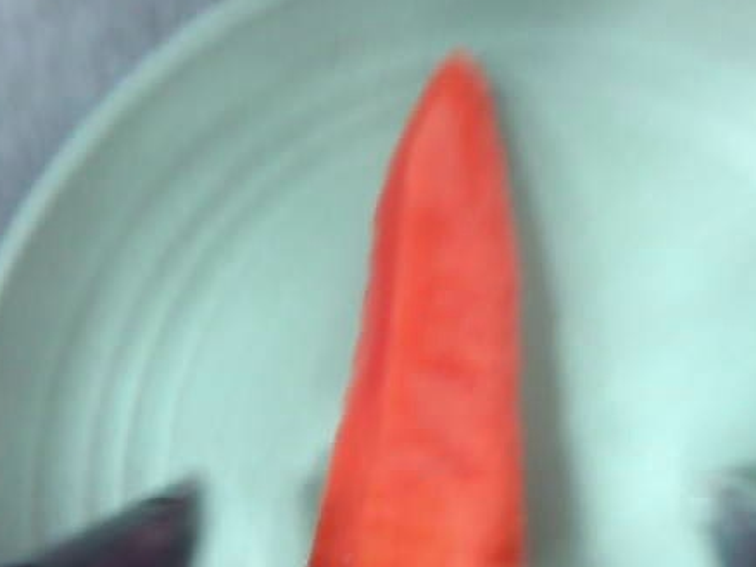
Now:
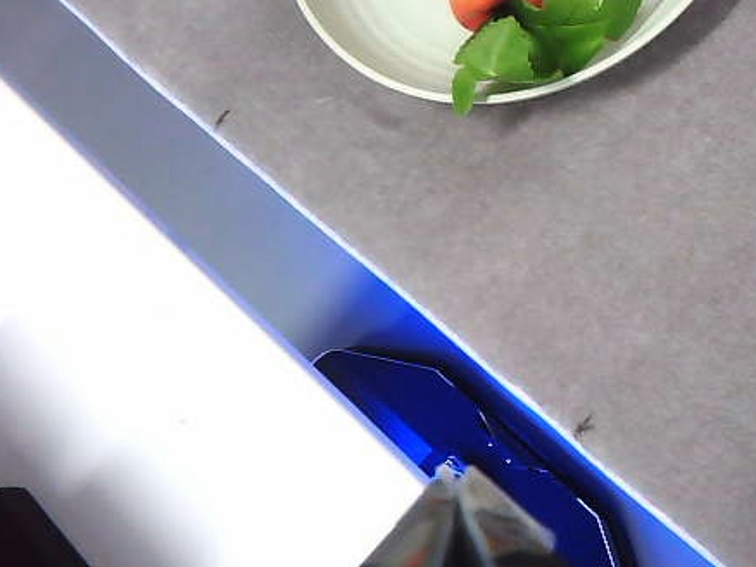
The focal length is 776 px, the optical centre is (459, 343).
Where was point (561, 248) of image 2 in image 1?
out of view
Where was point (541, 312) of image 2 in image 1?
out of view
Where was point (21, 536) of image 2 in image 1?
out of view
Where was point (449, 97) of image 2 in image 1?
out of view
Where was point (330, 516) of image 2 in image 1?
out of view
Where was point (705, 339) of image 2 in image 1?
out of view
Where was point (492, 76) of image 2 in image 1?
out of view
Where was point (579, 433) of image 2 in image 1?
out of view
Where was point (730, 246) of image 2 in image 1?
out of view
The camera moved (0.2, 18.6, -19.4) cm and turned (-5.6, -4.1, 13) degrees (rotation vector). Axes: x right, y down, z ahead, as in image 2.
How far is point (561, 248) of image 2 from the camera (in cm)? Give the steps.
In image 1: out of view, so can't triangulate
Depth by eye ≈ 31.6 cm
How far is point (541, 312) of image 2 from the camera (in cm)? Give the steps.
In image 1: out of view, so can't triangulate
Depth by eye ≈ 31.4 cm
